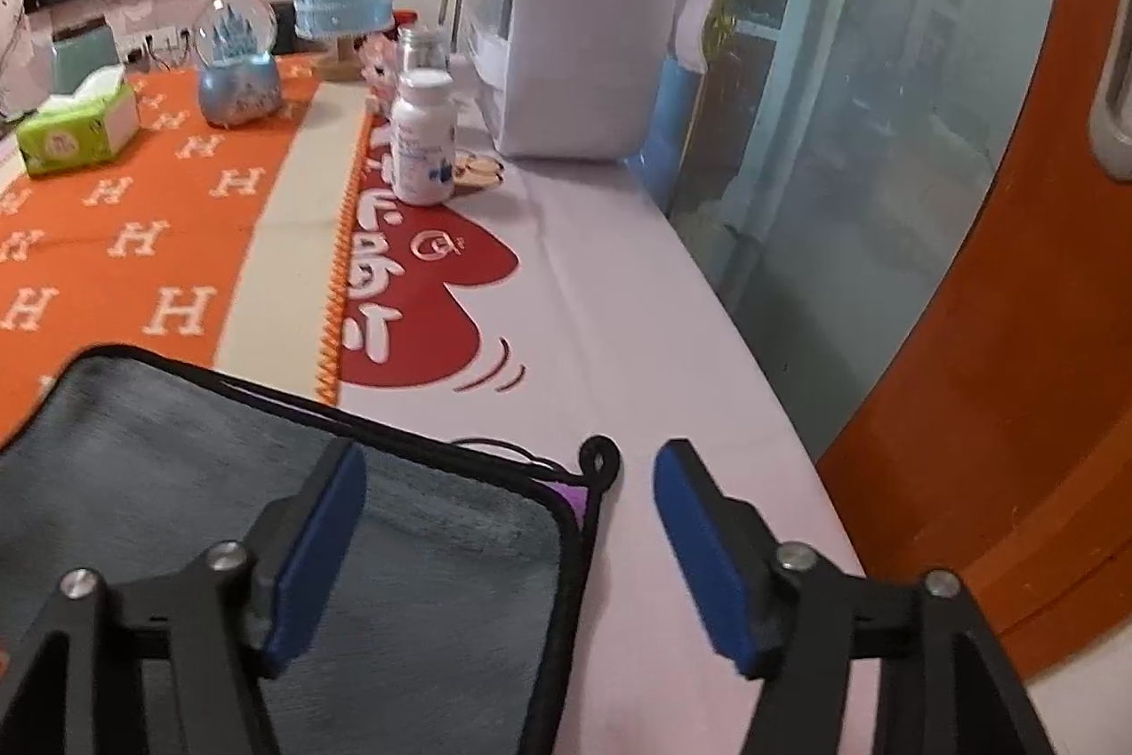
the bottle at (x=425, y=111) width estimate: 0.050 meters.
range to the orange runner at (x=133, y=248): 0.355 meters.
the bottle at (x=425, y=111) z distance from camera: 0.385 meters.
